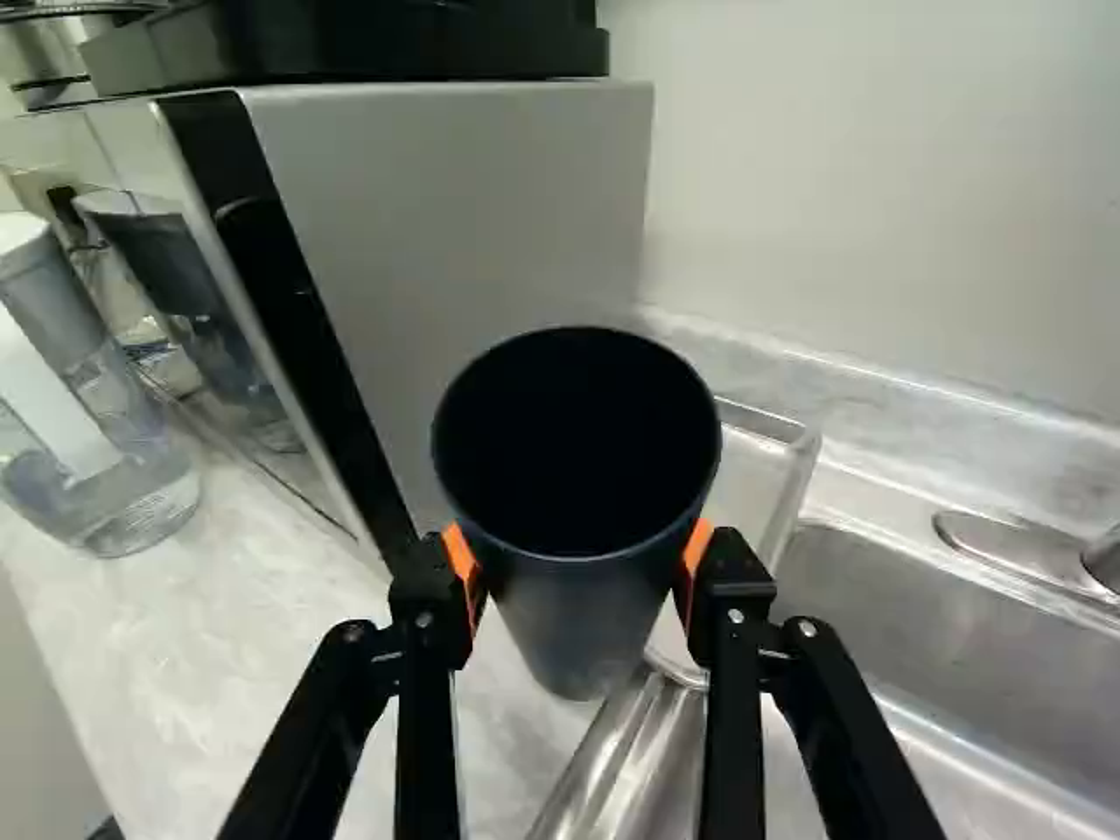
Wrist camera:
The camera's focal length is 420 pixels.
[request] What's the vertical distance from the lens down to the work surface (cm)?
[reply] 32.1
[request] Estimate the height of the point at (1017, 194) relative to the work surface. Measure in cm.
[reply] 24.6
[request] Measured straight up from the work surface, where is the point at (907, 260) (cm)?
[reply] 18.3
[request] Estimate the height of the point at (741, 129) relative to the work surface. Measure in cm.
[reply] 27.2
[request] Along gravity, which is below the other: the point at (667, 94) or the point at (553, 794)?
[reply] point at (553, 794)
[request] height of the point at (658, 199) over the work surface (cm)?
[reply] 20.3
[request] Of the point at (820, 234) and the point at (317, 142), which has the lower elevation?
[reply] point at (820, 234)
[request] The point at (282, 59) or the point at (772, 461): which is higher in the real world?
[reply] point at (282, 59)
